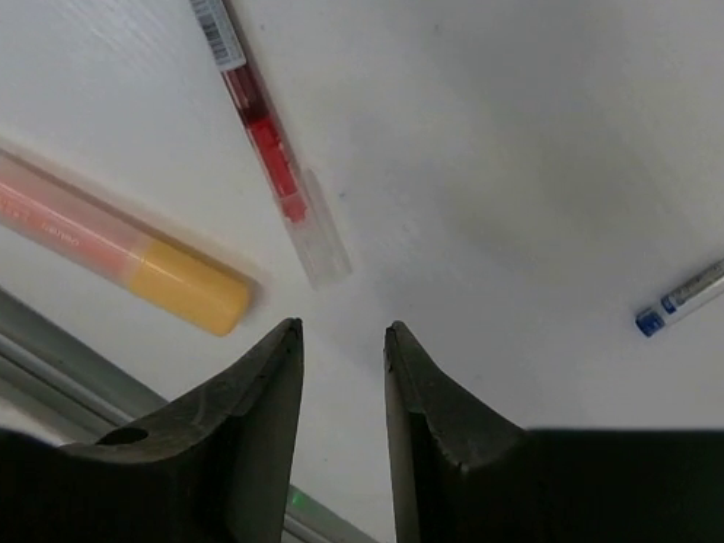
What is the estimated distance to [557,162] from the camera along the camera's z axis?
0.187 m

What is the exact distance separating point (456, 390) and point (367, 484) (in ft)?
0.698

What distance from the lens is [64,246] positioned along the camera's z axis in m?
0.204

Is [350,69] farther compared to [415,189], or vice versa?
[415,189]

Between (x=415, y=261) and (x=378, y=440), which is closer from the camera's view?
(x=415, y=261)

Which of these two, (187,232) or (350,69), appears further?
(187,232)

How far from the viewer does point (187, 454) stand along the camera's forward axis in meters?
0.064

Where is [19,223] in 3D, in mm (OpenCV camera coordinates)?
(-121, -17, 201)

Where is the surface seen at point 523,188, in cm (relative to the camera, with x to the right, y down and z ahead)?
(5.5, -2.8, 19.3)

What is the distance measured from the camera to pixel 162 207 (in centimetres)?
20.8

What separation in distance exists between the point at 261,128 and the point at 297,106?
0.014 metres

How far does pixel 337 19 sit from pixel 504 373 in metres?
0.154

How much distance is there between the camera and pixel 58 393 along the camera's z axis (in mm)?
276

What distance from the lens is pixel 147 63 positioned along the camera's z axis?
179 millimetres

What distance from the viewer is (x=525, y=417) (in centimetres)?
25.5

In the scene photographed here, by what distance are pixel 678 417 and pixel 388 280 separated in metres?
0.144

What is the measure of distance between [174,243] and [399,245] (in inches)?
3.37

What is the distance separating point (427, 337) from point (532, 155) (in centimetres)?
8.5

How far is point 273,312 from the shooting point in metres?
0.232

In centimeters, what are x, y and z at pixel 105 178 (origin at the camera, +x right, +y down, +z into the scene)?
(-9.2, -3.3, 20.3)

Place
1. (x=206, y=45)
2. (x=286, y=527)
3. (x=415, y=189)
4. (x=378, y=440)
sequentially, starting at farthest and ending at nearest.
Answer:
(x=286, y=527)
(x=378, y=440)
(x=415, y=189)
(x=206, y=45)

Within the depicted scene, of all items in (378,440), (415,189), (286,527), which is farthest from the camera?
(286,527)

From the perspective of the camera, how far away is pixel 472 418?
0.084 meters
